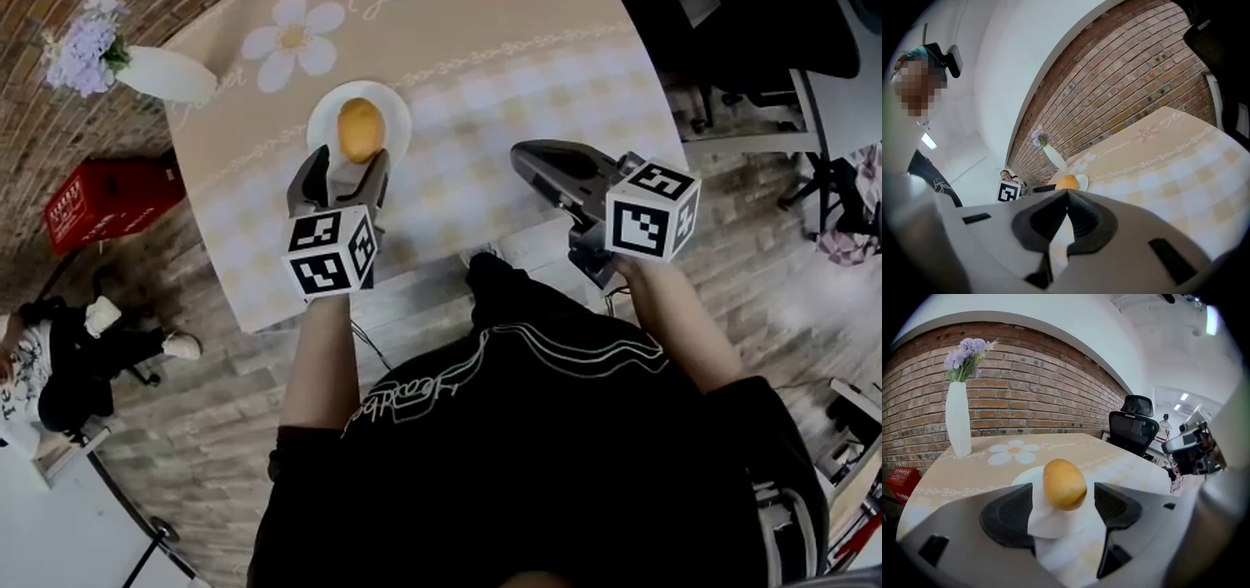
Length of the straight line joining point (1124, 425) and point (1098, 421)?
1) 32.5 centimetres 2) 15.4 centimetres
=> 1)
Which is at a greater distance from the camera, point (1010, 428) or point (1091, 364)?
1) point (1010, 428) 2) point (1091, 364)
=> 2)
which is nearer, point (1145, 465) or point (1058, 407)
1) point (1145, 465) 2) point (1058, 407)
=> 1)
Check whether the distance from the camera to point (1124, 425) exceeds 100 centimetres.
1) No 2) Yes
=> 1)
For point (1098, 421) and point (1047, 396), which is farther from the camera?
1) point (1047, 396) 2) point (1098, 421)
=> 2)
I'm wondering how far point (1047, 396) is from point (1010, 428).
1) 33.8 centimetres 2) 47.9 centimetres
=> 1)
